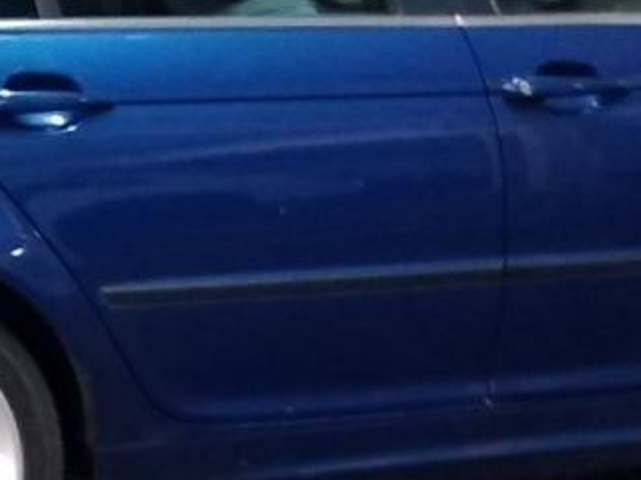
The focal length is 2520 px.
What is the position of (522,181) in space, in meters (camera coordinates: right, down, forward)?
(0.36, -0.10, 4.44)

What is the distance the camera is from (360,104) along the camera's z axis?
170 inches

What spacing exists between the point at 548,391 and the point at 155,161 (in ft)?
3.00

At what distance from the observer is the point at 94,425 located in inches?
166

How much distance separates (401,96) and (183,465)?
2.42ft

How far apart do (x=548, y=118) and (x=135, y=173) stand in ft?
2.60

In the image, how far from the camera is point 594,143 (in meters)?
4.50

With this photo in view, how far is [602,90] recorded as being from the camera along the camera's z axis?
4.51 meters

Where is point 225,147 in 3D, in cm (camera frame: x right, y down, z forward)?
(-16, -15, 419)

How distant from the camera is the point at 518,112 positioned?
444 centimetres

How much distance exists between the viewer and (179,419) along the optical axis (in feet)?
14.1

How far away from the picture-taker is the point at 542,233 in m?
4.47

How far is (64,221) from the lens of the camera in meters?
4.08

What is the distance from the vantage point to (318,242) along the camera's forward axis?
4.29 m

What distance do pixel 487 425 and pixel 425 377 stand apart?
0.57 feet

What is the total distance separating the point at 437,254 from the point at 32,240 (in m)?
0.75

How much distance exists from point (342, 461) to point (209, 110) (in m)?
0.71

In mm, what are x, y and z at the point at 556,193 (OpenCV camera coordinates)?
(418, -83, 4470)
